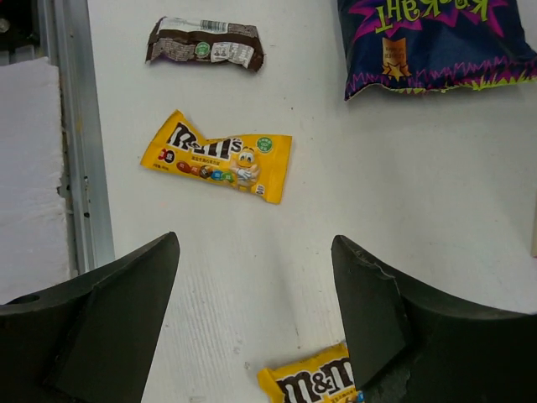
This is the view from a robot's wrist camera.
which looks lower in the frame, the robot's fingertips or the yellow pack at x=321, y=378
the yellow pack at x=321, y=378
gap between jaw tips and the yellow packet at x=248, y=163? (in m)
0.174
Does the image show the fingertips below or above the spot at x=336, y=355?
above
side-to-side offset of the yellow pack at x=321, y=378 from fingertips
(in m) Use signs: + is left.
-0.049
